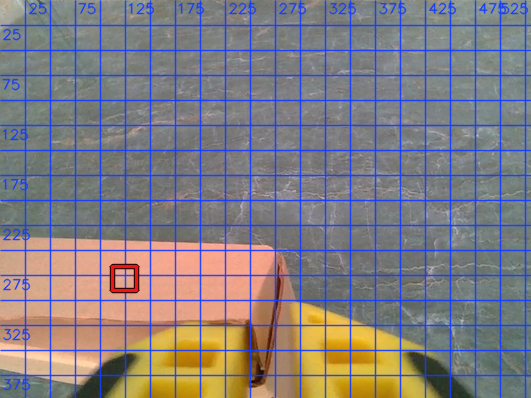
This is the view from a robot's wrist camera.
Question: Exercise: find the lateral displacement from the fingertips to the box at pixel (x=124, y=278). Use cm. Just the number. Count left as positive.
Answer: 4.9

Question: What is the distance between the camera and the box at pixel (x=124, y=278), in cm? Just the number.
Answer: 11.0

